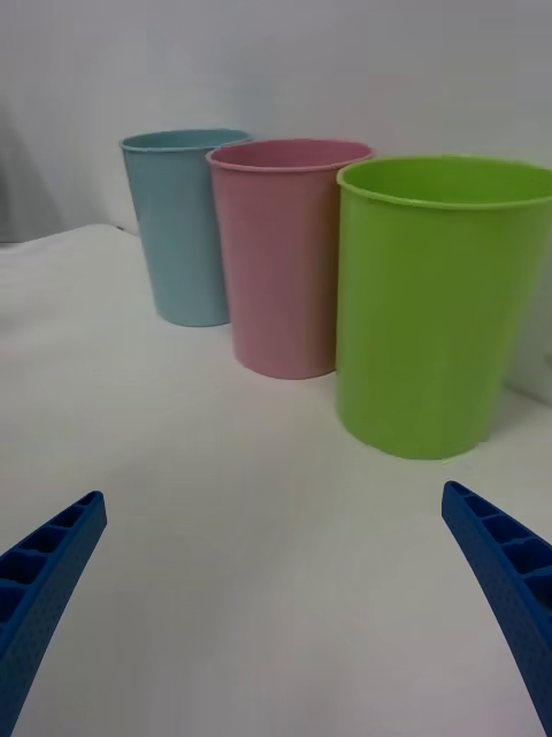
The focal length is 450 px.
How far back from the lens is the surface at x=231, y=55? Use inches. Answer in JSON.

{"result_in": 22.1}

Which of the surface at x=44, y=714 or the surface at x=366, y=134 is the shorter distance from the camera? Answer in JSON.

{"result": "surface at x=44, y=714"}

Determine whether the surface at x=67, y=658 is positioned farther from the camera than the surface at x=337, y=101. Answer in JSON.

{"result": false}

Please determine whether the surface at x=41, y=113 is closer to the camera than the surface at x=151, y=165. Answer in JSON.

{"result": false}

